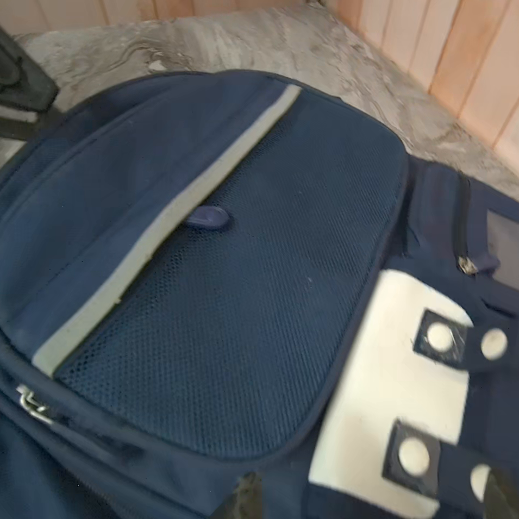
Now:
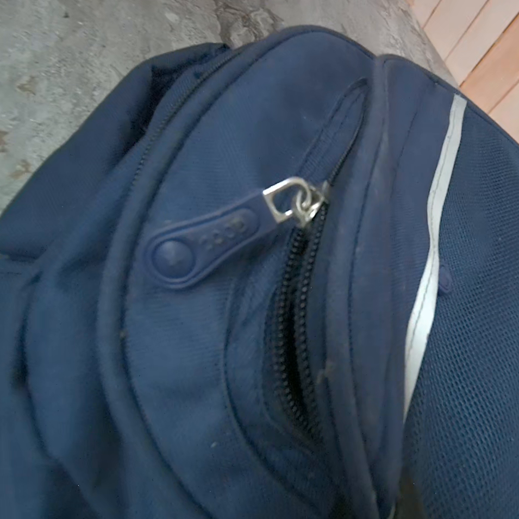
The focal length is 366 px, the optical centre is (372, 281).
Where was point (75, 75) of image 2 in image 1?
hidden
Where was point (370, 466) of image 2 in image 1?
moved
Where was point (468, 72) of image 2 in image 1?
[432, 75]
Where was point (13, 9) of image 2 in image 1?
hidden
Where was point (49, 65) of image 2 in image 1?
hidden
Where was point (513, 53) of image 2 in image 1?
[467, 42]
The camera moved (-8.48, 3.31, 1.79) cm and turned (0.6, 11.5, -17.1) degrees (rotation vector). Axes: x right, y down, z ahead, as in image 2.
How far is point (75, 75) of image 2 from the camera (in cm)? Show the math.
Same point in image 1: hidden, so can't triangulate
Depth ≈ 22.0 cm
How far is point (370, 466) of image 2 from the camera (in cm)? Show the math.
Same point in image 1: it moved, so can't triangulate
Depth ≈ 8.4 cm
